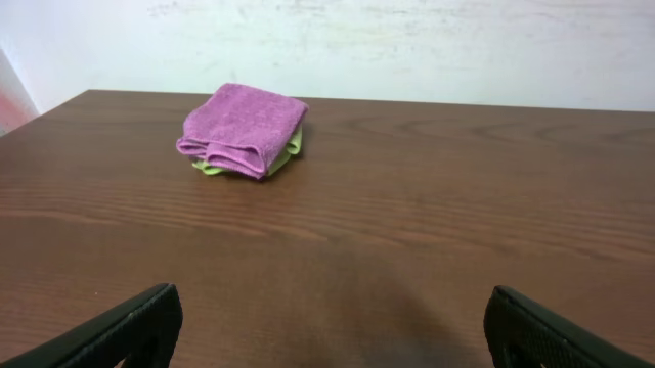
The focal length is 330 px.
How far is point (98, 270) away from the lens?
0.299 metres

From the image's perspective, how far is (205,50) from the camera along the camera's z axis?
610 mm

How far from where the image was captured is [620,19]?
0.504m

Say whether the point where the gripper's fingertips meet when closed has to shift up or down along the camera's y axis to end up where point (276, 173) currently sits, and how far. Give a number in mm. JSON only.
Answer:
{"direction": "up", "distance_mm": 48}

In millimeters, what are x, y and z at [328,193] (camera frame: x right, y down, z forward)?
(-3, 10, 388)

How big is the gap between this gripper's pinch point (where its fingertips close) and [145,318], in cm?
4.6

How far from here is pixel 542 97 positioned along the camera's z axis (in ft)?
1.917

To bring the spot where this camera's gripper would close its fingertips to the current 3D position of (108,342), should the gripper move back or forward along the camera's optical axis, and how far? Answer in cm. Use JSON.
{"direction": "back", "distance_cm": 2.8}

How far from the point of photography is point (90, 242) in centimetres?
32.7

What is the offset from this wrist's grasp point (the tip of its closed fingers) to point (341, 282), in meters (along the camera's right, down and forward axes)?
(0.010, 0.051, 0.194)

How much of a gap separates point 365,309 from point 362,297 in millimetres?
11

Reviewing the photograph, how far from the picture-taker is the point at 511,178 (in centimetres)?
41.1

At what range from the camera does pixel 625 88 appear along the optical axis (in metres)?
0.558

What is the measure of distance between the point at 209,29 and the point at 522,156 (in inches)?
21.66

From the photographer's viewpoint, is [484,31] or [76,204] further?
[484,31]

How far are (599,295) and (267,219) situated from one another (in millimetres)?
308

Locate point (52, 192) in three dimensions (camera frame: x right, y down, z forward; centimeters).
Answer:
(-33.2, 1.0, 39.3)

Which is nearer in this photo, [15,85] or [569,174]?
[569,174]

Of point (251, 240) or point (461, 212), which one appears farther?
point (461, 212)

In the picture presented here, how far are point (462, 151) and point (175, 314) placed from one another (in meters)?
0.438

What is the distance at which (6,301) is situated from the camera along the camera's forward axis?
276 millimetres

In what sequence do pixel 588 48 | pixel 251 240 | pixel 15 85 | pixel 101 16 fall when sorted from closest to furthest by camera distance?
pixel 251 240
pixel 588 48
pixel 101 16
pixel 15 85

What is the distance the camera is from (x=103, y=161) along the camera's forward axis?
448 millimetres

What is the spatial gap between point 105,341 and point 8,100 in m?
0.903

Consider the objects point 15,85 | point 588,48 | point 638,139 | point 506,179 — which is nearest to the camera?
point 506,179

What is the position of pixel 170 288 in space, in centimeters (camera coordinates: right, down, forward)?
(-4.5, 2.9, 9.2)

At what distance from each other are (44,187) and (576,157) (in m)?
0.685
